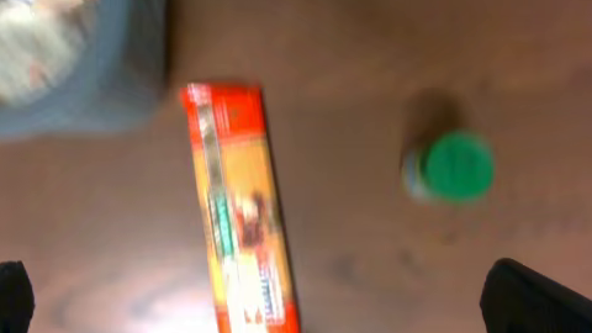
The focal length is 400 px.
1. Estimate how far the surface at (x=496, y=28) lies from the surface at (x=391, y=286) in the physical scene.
They're about 340 millimetres apart.
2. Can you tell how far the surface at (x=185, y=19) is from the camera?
483 millimetres from the camera.
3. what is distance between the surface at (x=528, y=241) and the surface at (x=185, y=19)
About 491 millimetres apart.
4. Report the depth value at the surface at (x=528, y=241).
Close to 493 millimetres.
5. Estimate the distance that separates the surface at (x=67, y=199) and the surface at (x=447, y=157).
I'd say 428 millimetres.
